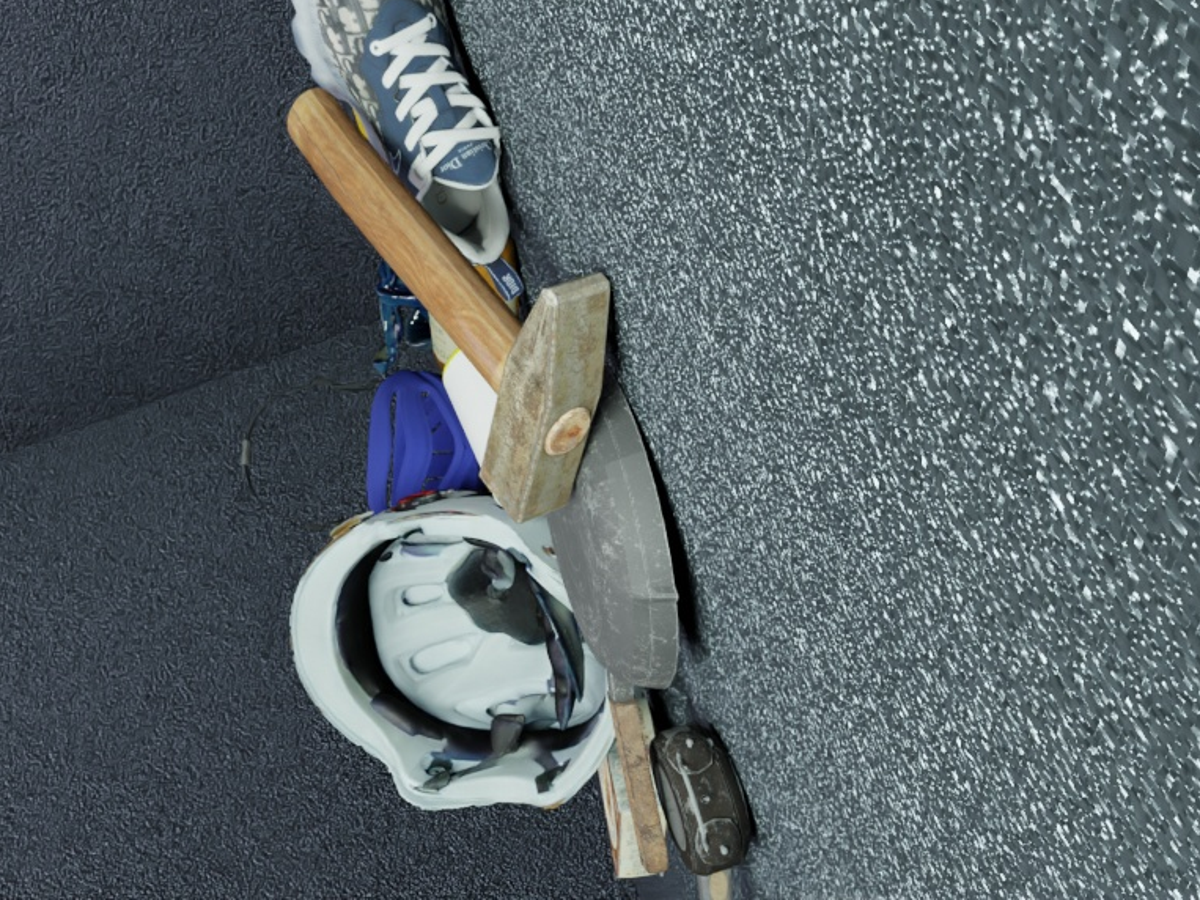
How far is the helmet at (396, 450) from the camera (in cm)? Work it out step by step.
Edges: (237, 460), (467, 438)
Real size across the view ≈ 19.5 cm
Apparent size = √((467 - 237)² + (460 - 438)²) = 231 px
Focal length ≈ 1440 px
Distance = focal length × real size / apparent size = 1440 × 19.5 / 231 = 121.6 cm
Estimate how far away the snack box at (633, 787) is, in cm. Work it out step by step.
Edges: (620, 700), (642, 877)
Real size across the view ≈ 14.4 cm
Apparent size = √((642 - 620)² + (877 - 700)²) = 178 px
Distance = focal length × real size / apparent size = 1440 × 14.4 / 178 = 116.5 cm
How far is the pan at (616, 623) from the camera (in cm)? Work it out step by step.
Edges: (587, 449), (665, 867)
Real size across the view ≈ 26.0 cm
Apparent size = √((665 - 587)² + (867 - 449)²) = 425 px
Distance = focal length × real size / apparent size = 1440 × 26.0 / 425 = 88.1 cm
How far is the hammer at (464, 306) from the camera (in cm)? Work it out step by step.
Edges: (316, 88), (552, 512)
Real size across the view ≈ 27.9 cm
Apparent size = √((552 - 316)² + (512 - 88)²) = 485 px
Distance = focal length × real size / apparent size = 1440 × 27.9 / 485 = 82.8 cm
